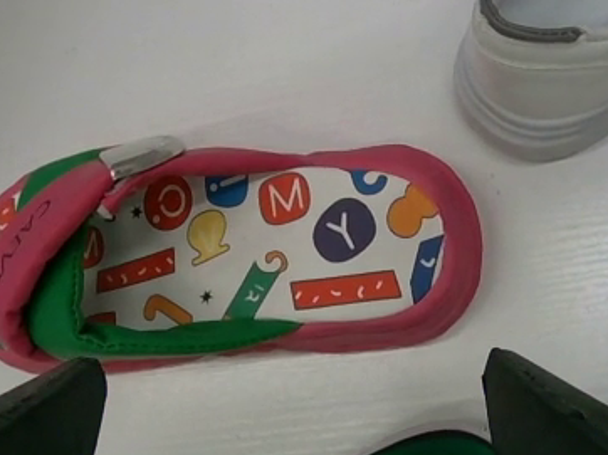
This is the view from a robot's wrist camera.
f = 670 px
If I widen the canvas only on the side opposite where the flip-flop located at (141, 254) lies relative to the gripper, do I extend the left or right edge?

Right

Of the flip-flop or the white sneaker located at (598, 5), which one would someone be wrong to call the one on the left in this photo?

The white sneaker

